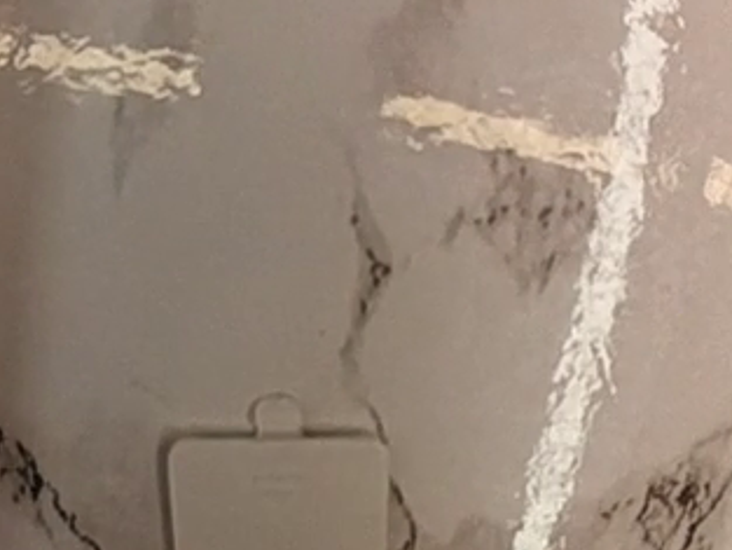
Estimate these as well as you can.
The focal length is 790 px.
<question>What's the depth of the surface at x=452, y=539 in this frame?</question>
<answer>It's roughly 0.089 meters from the lens.</answer>
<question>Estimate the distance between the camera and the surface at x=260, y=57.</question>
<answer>Maybe 0.076 meters.</answer>
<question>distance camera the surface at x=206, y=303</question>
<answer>0.081 meters, roughly.</answer>
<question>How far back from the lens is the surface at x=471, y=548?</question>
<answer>Roughly 0.090 meters from the viewpoint.</answer>
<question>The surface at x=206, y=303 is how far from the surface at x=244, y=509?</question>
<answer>Best guess: 0.024 meters.</answer>
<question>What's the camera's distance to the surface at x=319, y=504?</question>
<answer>Estimated at 0.085 meters.</answer>
